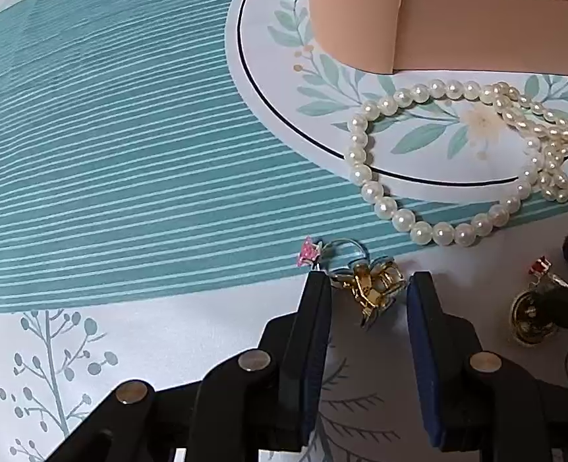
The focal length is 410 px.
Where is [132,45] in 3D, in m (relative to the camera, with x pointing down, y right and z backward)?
(-0.092, -0.083, -0.185)

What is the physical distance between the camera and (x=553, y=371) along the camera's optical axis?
11.0cm

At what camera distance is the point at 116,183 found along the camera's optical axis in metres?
0.16

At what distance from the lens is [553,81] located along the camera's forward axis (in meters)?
0.14

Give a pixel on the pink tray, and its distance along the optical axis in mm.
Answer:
(497, 33), 126 mm

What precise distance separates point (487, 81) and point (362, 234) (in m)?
0.09

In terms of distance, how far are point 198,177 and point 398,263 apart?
0.08m

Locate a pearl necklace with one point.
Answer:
(497,152)

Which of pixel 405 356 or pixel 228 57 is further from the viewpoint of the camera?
pixel 228 57

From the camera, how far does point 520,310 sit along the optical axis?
0.12m

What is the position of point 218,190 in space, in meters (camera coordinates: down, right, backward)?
(-0.015, -0.025, -0.150)

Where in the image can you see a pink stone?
(308,252)

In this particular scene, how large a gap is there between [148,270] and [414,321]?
0.09 metres

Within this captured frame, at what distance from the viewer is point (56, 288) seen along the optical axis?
5.87 inches

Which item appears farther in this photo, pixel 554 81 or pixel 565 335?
pixel 554 81

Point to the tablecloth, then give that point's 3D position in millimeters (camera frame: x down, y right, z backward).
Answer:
[101,132], at (-41, -85, -169)

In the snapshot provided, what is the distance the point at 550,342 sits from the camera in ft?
0.37

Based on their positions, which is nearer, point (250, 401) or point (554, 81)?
point (250, 401)

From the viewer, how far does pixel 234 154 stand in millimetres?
154

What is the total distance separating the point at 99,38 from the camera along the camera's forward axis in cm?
19.2

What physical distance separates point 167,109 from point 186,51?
0.110ft
